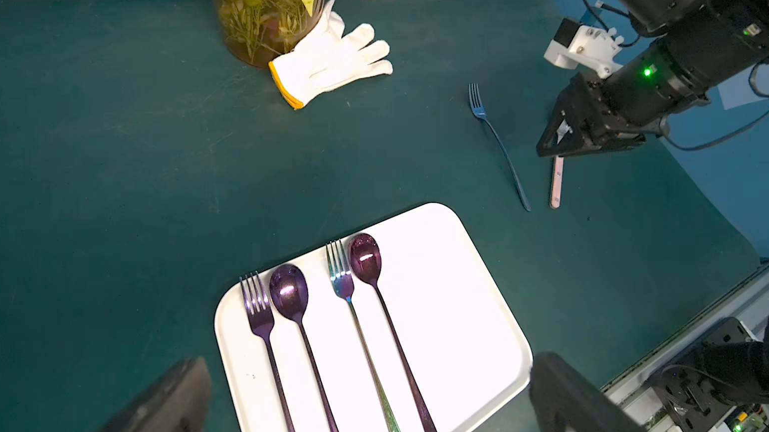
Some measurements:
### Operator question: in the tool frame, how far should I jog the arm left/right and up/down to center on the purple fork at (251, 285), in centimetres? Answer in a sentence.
Aligning the claw with the purple fork at (251, 285) in the gripper's frame takes 12.2 cm to the left and 16.9 cm down.

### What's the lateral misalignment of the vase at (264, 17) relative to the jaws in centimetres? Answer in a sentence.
In the left-right direction, the vase at (264, 17) is displaced from the claw by 13.0 cm to the left.

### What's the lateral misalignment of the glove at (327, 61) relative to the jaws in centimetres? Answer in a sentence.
In the left-right direction, the glove at (327, 61) is displaced from the claw by 6.0 cm to the left.

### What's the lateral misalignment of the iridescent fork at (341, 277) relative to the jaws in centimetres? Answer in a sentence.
In the left-right direction, the iridescent fork at (341, 277) is displaced from the claw by 3.2 cm to the left.

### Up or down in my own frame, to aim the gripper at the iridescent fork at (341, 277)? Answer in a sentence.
In gripper coordinates, the vertical direction toward the iridescent fork at (341, 277) is down.

